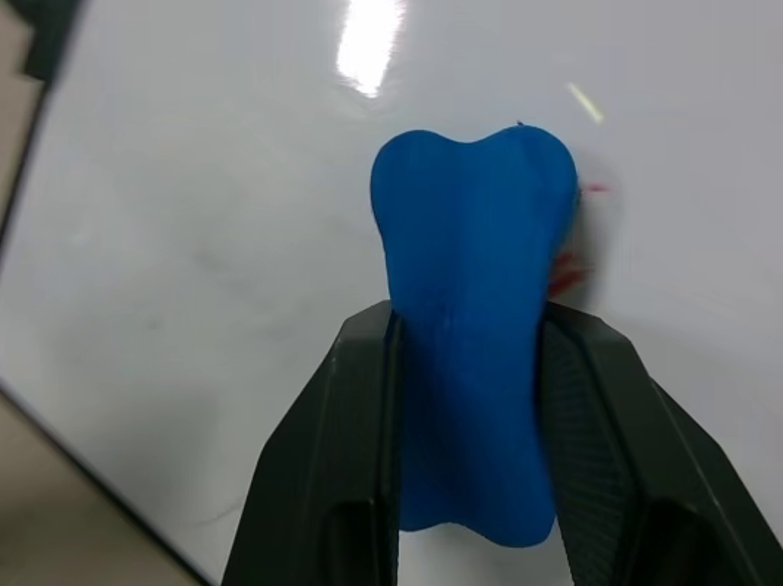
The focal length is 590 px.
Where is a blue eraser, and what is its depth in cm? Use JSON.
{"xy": [473, 217], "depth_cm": 8.7}
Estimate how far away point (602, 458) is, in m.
0.065
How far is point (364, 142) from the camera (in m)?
0.112
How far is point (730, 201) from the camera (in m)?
0.093
